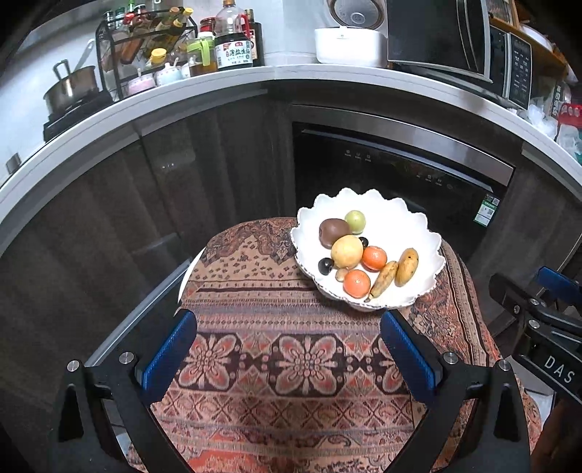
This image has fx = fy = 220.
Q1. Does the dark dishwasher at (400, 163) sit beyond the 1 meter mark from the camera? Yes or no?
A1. No

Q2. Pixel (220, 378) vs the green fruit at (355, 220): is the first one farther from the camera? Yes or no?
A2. No

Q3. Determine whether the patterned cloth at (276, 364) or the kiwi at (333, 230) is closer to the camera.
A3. The patterned cloth is the nearer one.

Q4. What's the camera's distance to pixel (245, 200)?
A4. Somewhere near 0.617 meters.

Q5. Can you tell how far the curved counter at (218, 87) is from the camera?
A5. It's 0.355 meters away.

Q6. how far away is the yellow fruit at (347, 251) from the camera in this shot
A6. The camera is 0.368 meters from the yellow fruit at (347, 251).

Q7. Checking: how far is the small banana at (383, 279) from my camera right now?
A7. 0.342 meters.

